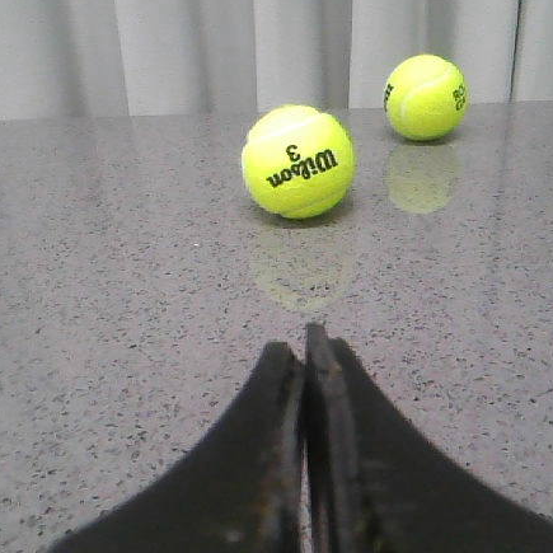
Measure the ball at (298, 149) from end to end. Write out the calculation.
Real size ≈ 6.7 cm
Edges: (298, 106), (298, 218)
Size in the image = 218 − 106 = 112 px
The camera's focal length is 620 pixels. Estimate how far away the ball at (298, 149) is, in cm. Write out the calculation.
Depth = focal length × real size / size in the image = 620 × 6.7 / 112 = 37.1 cm
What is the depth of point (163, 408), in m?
0.237
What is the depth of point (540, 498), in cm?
18.8
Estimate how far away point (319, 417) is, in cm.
10.1
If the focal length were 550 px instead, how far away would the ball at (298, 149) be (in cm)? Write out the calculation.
Depth = focal length × real size / size in the image = 550 × 6.7 / 112 = 32.9 cm
